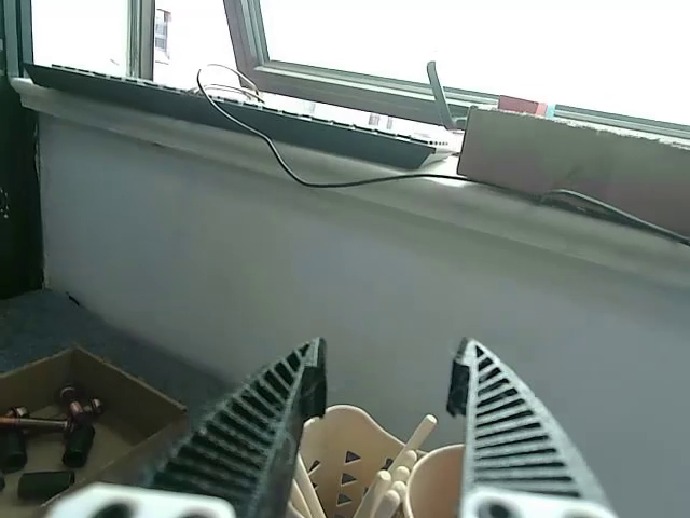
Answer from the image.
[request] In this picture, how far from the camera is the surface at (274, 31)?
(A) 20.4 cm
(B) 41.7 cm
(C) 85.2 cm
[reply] C
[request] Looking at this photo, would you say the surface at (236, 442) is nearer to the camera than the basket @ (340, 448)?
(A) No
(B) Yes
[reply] B
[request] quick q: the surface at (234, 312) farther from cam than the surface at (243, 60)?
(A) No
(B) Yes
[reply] A
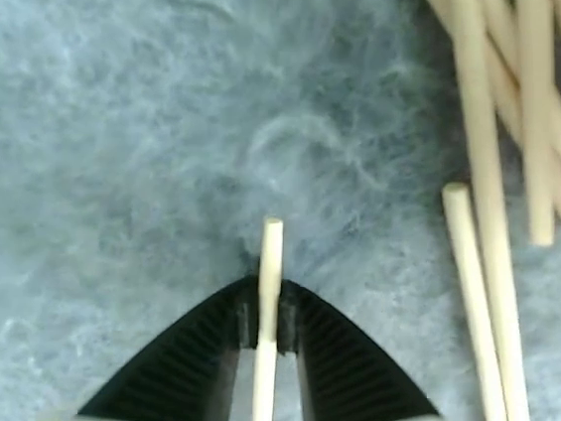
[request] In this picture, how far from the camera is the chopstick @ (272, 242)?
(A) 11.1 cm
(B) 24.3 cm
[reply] A
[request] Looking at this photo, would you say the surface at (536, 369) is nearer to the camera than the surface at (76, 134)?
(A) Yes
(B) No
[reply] B
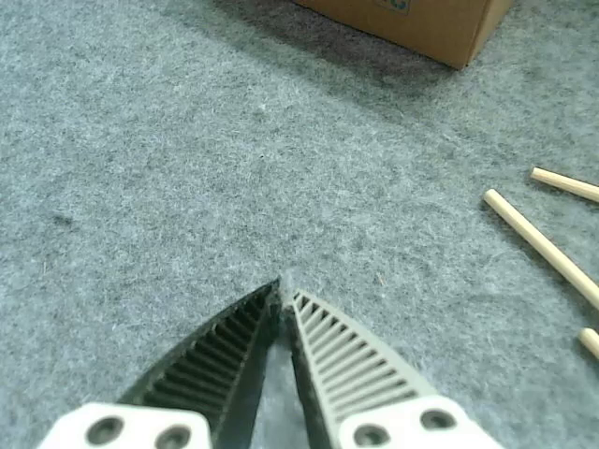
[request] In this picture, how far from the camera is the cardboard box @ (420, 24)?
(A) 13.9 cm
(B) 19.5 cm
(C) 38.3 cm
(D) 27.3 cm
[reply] B
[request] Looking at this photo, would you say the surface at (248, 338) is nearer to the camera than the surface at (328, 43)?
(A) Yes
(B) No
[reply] A
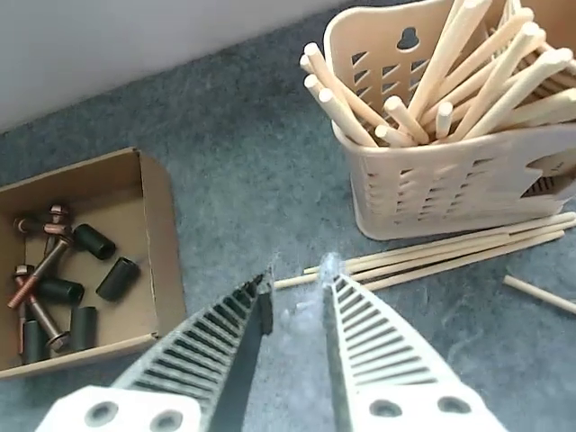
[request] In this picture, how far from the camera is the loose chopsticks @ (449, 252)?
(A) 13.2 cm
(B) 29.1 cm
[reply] B
